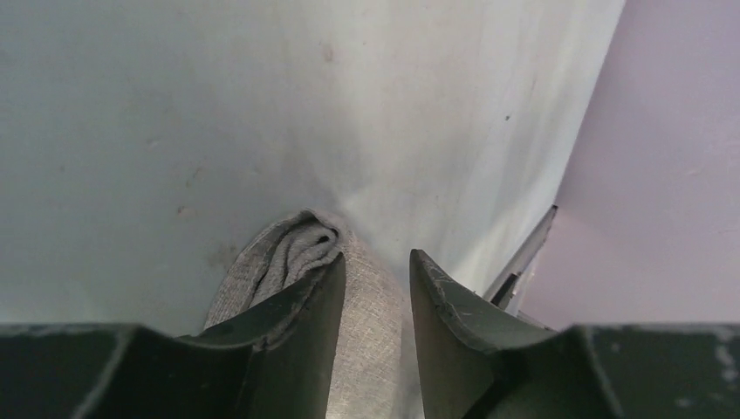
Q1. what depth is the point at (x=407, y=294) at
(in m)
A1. About 0.24 m.

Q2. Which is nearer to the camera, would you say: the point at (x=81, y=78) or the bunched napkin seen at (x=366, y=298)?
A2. It's the point at (x=81, y=78).

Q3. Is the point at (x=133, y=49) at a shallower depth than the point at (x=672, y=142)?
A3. yes

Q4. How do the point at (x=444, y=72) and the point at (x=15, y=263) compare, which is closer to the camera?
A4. The point at (x=15, y=263) is in front.

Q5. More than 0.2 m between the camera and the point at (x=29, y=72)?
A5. no

